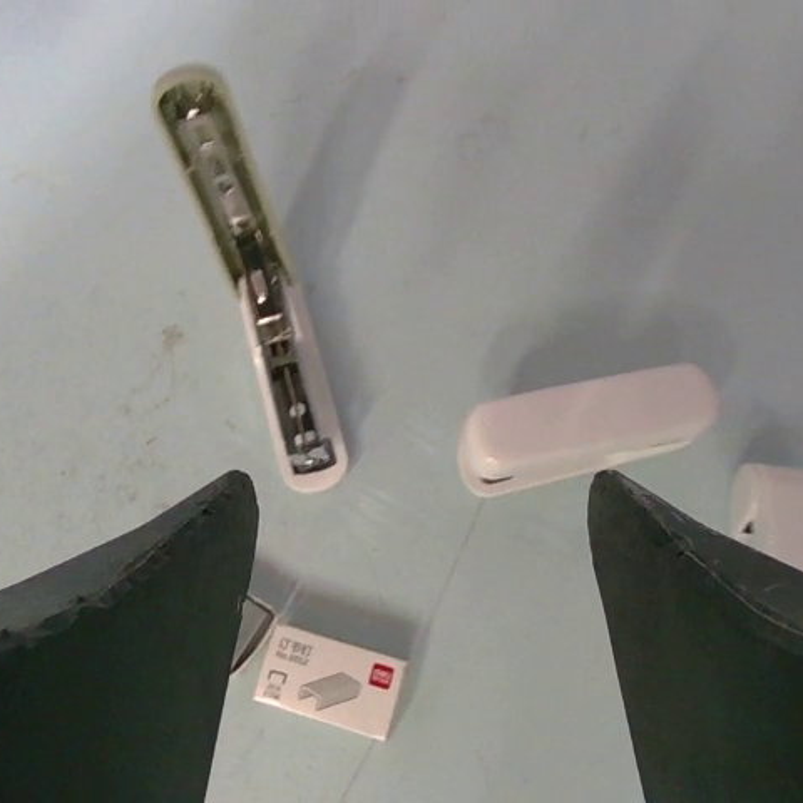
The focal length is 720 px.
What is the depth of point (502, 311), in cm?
34.4
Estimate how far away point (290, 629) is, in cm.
28.3
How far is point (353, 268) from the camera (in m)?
0.356
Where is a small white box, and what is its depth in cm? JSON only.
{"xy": [330, 681], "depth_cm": 27.6}
